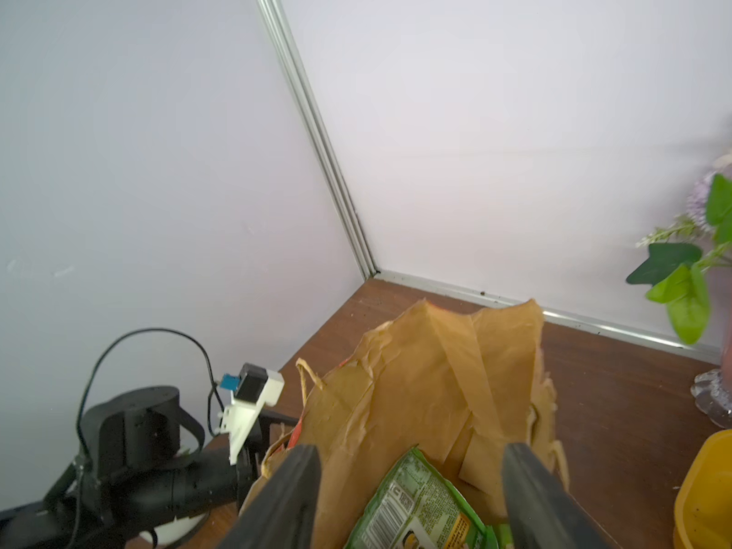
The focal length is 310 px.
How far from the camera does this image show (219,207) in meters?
0.625

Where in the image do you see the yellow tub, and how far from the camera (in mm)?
(725, 463), 295 mm

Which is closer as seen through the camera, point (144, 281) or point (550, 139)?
point (550, 139)

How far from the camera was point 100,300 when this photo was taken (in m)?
0.539

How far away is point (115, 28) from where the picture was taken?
493 mm

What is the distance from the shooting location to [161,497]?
314mm

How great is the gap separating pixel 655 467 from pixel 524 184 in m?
0.387

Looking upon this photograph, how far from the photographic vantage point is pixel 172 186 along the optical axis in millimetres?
572

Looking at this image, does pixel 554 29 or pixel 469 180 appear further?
pixel 469 180

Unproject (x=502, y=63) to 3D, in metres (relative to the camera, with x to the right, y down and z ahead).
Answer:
(0.190, -0.272, 0.408)

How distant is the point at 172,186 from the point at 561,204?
646 mm

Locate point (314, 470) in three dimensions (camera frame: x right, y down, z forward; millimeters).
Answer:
(-15, 54, 92)

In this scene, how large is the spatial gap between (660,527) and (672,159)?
389 mm

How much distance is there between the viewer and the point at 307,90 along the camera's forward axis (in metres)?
0.672

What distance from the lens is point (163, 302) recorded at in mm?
593

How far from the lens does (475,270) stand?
0.634 m

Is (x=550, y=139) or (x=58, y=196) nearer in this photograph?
(x=550, y=139)

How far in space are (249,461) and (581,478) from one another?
393mm

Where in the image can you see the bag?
[421,380]
